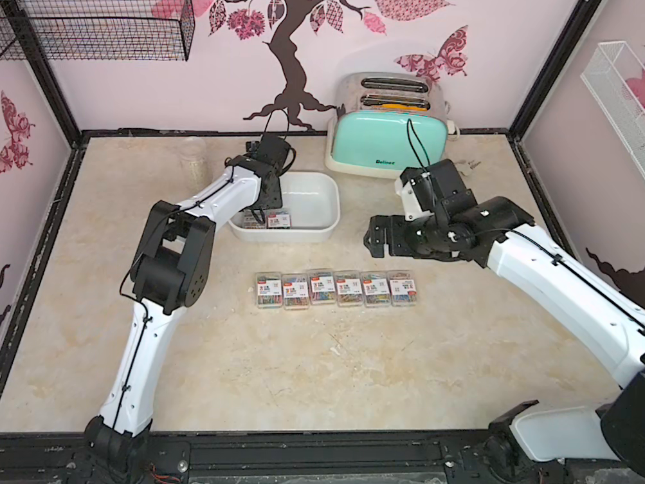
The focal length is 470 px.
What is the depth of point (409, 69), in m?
1.144
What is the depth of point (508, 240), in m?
0.538
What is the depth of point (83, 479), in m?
0.742
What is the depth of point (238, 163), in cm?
81.1
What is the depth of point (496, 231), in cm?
55.0
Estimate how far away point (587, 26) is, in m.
1.002
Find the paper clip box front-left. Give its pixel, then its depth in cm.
(269, 286), 93.0 cm
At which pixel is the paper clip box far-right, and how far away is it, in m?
(321, 283), 0.935 m
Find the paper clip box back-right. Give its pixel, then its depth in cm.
(350, 284), 93.2 cm
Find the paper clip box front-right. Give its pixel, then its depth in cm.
(403, 292), 92.8 cm
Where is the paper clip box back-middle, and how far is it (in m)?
(377, 284), 0.932 m
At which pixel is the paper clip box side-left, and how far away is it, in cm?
(296, 286), 93.0 cm
